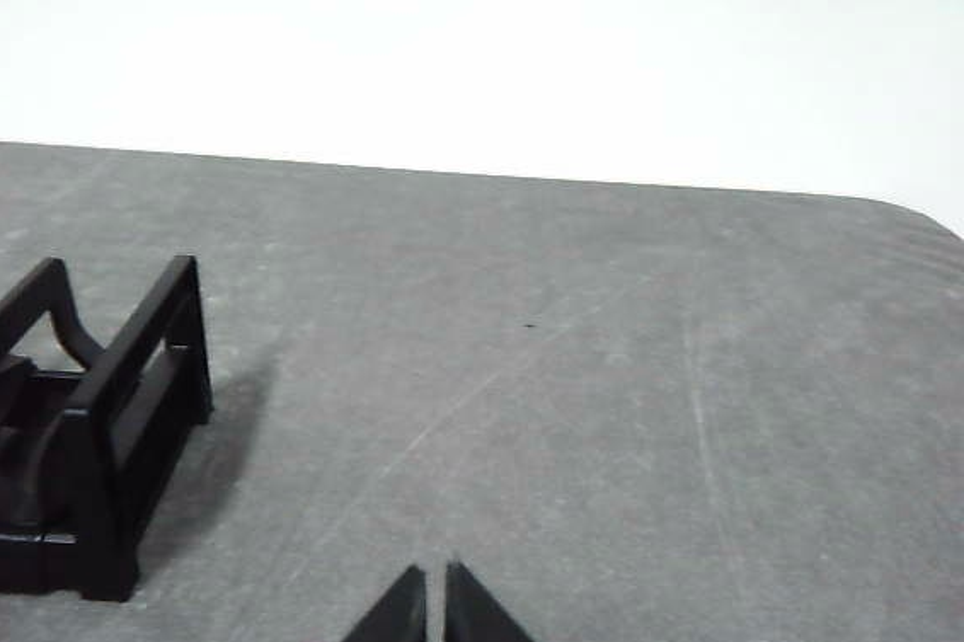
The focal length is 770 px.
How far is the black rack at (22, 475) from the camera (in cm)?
30.1
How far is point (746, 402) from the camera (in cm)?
40.0
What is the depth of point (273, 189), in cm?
62.3
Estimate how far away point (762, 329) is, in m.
0.472
